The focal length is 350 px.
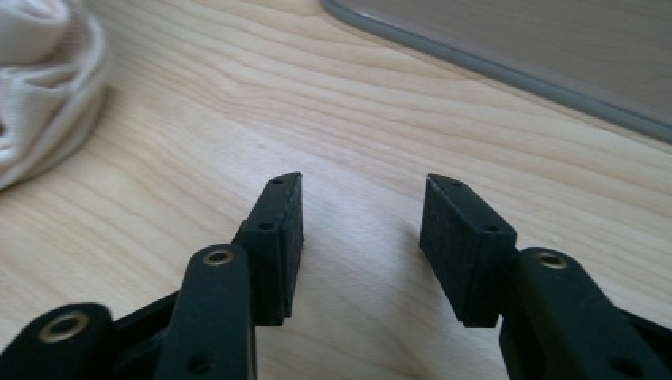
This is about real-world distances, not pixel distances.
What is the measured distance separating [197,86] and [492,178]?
12.2 cm

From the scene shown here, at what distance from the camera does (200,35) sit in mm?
160

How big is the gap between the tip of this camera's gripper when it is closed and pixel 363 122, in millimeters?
40

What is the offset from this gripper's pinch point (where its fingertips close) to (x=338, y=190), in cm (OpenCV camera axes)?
(-0.8, -0.6, 0.7)

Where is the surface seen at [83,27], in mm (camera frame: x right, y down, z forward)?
(-93, -60, 126)

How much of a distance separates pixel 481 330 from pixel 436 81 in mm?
100

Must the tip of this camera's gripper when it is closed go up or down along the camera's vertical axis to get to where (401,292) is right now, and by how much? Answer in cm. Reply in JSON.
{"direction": "down", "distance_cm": 2.4}

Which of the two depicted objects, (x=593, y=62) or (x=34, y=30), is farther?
(x=593, y=62)

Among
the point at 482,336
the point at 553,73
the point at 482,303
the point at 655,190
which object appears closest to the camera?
the point at 482,303

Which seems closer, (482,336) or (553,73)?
(482,336)

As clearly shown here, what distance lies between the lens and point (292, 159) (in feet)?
0.413

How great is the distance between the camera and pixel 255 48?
0.156 m

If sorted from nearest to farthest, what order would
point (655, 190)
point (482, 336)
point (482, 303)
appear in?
point (482, 303) → point (482, 336) → point (655, 190)

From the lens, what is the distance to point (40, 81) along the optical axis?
11.4cm

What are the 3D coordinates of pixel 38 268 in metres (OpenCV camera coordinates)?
(-0.090, 0.024, 0.104)

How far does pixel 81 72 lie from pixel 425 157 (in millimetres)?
129

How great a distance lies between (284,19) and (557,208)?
0.143 meters

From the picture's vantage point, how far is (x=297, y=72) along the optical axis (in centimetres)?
14.9

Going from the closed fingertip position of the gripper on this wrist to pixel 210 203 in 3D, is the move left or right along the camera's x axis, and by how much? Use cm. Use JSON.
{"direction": "left", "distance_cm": 5.1}

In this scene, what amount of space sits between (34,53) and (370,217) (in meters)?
0.123

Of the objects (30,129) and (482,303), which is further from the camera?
(30,129)

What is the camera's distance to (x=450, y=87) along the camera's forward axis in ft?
0.477

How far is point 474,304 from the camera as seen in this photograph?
7.1cm

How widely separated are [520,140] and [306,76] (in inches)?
3.53

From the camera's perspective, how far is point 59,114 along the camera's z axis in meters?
0.120

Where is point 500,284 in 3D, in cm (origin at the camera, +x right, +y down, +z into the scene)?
(3.3, 1.9, 6.9)

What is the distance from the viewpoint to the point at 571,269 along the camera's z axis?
61 mm
